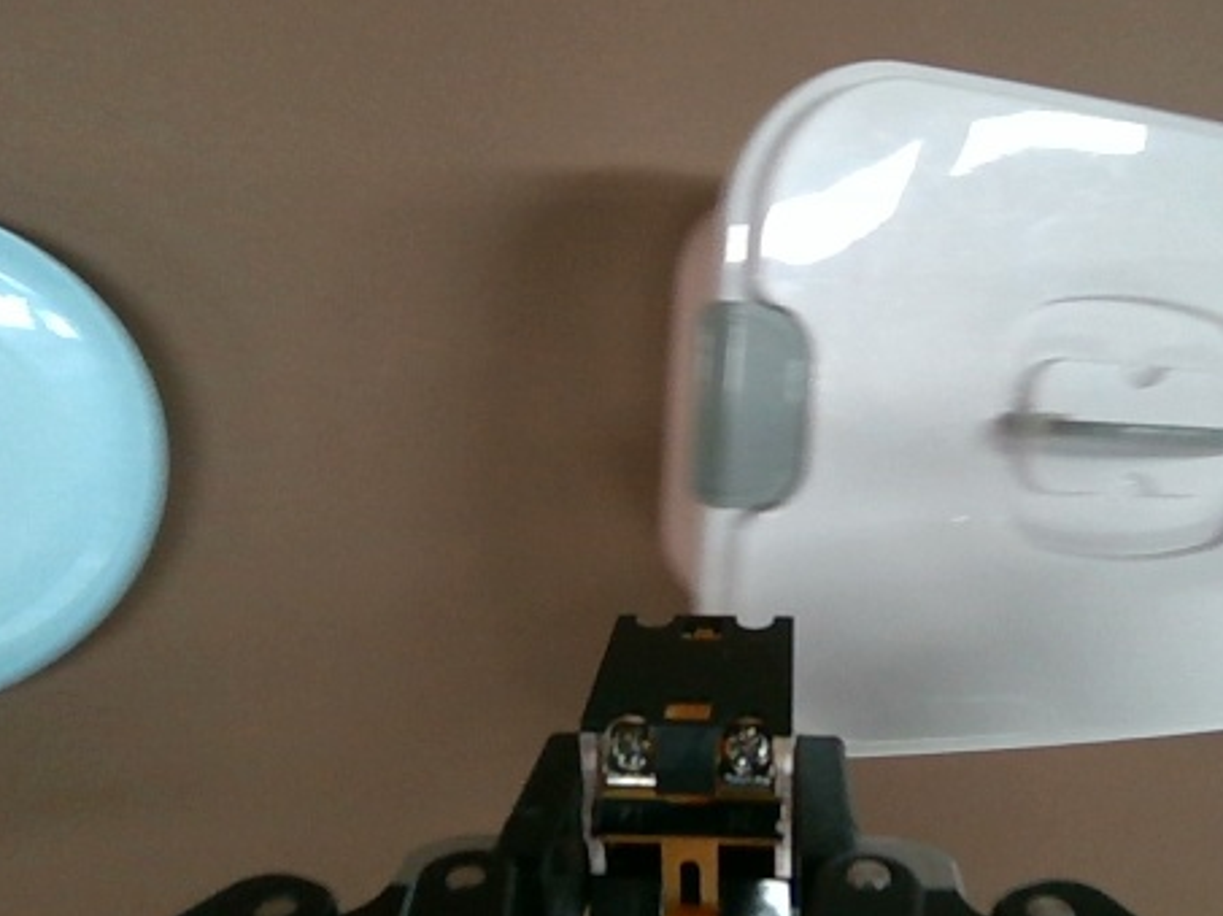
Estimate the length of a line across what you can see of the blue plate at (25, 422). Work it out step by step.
True size ~ 15.8 cm
Opposite edges: (25, 241), (25, 674)
Size in pixels = 674 - 241 = 433 px
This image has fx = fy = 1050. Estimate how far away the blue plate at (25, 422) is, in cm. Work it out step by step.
Depth = focal length * true size / size in pixels = 1050 * 15.8 / 433 = 38.3 cm
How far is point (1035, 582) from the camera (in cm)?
37.6
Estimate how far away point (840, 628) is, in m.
0.347
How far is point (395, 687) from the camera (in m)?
0.446
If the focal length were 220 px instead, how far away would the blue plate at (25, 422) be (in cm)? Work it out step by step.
Depth = focal length * true size / size in pixels = 220 * 15.8 / 433 = 8.0 cm
